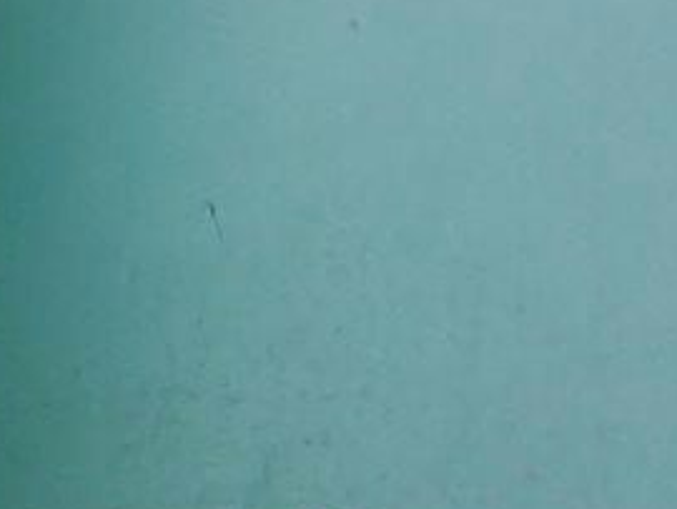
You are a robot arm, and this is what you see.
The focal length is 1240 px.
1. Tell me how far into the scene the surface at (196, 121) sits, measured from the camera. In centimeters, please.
about 43.1 cm
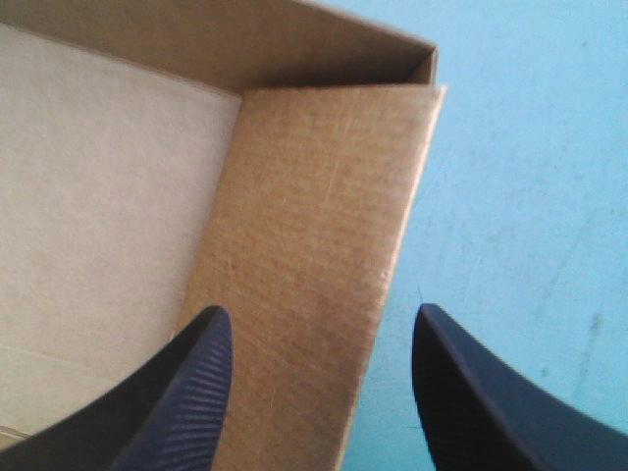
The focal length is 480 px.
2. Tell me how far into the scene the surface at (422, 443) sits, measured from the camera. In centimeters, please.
about 24.7 cm
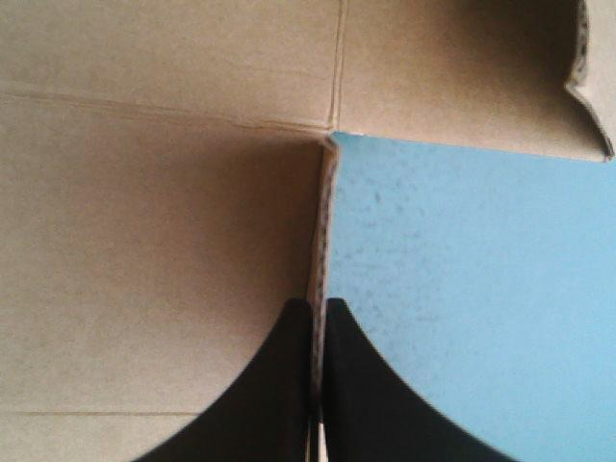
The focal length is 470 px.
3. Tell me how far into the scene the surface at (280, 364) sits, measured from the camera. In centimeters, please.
about 8.7 cm
